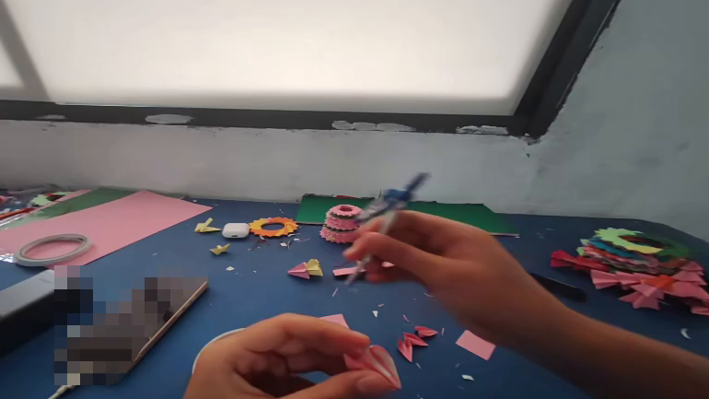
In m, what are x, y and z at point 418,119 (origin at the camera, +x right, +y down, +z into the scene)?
(0.110, -0.190, 0.606)

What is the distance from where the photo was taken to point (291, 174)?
2.110 ft

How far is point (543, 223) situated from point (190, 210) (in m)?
0.71

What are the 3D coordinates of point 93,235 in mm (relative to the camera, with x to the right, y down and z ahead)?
(-423, 73, 410)

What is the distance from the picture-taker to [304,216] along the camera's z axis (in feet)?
1.86

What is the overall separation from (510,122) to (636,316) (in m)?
0.44

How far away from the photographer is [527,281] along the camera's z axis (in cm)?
17.0

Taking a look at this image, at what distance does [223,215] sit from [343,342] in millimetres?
485

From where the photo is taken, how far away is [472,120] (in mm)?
627

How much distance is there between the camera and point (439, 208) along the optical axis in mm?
692

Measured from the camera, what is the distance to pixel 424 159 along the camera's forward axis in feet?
2.13

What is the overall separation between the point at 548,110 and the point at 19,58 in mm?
964

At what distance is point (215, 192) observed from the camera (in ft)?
2.11

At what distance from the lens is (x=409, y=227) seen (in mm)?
202

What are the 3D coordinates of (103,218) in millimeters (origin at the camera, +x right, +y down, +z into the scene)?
(-454, 43, 464)

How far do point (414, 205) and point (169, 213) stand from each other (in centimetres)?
51.0

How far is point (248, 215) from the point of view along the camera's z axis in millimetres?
545
